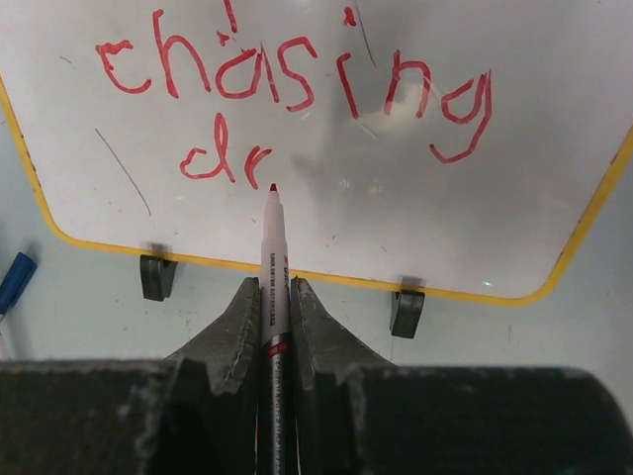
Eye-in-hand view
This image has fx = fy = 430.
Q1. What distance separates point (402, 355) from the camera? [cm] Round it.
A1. It's about 26 centimeters away.

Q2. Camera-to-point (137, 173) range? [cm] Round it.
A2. Approximately 23 centimeters.

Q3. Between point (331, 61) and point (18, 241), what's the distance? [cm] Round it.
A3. Just about 25 centimeters.

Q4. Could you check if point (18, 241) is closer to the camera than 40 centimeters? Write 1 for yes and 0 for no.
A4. 1

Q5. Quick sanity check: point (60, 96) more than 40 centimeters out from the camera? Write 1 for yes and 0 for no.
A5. 0

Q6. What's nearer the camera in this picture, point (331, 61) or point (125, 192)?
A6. Point (331, 61) is closer.

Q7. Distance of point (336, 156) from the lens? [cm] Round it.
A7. It's roughly 21 centimeters from the lens.

